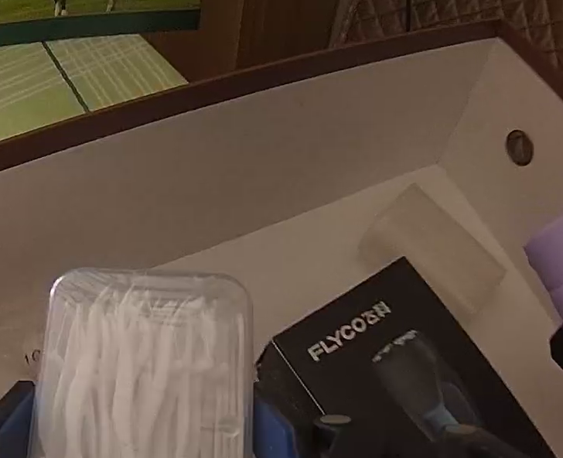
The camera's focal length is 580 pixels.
Input: How much deeper does pixel <472, 258> sit in the image than pixel <83, 282>? Report lengths in inches.
Output: 6.4 inches
Input: How much deeper does pixel <235, 267> sit in the image than pixel <385, 359>? Report lengths in inches.
Output: 2.5 inches
Input: How much deeper does pixel <216, 42> sit in the image than pixel <27, 360>? Report lengths in inches.
Output: 19.8 inches
Input: What's the camera depth reading for pixel <47, 255>? Report lengths in inches.
Output: 9.3 inches
